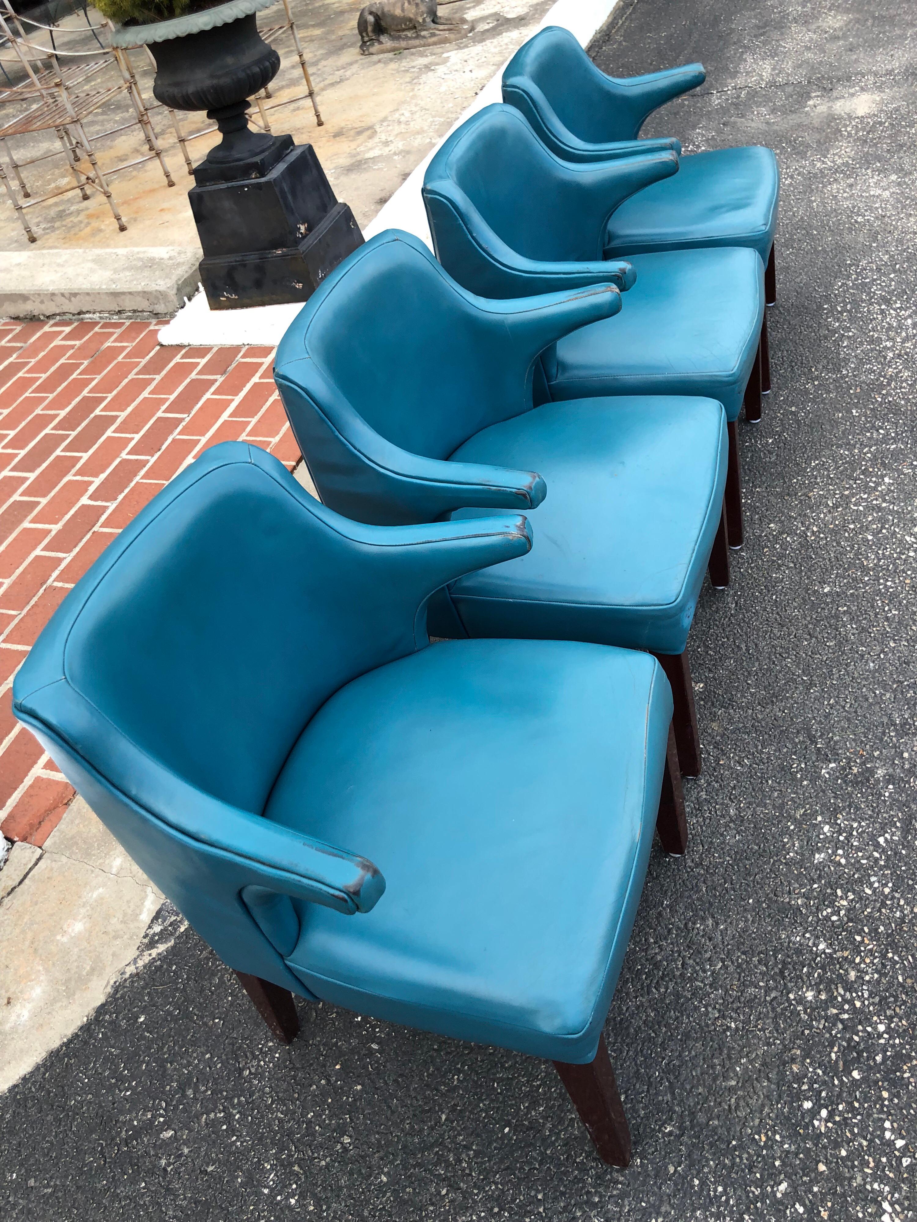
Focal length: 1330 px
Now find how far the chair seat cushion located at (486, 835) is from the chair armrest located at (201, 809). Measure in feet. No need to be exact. 1 foot
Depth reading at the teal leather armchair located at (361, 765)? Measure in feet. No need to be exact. 5 feet
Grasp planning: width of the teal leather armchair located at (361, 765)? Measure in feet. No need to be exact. 2 feet
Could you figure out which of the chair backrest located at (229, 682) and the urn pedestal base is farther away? the urn pedestal base
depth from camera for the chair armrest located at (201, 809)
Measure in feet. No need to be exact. 5 feet
